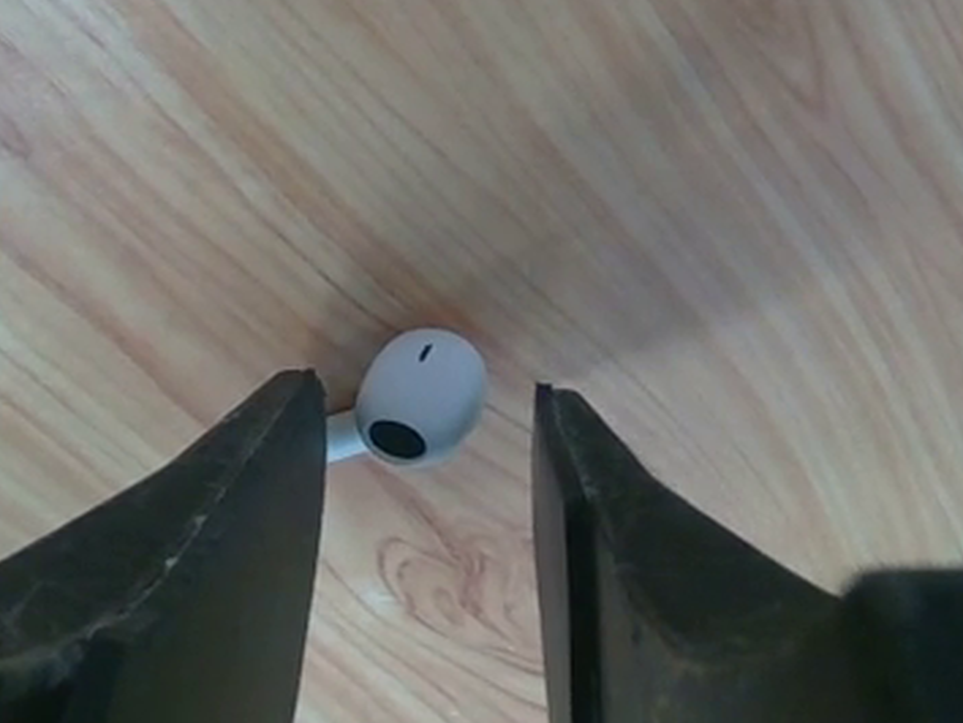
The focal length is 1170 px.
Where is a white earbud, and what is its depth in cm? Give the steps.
Position in the image: (420, 395)
Edges: (359, 393), (481, 402)
Span in the image = sqrt((481 - 359)**2 + (402 - 393)**2) = 122 px
Real span ~ 1.6 cm
Depth = focal length * real span / span in the image = 1170 * 1.6 / 122 = 15.3 cm
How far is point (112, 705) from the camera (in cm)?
6.2
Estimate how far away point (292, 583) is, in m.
0.12
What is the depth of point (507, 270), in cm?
14.7
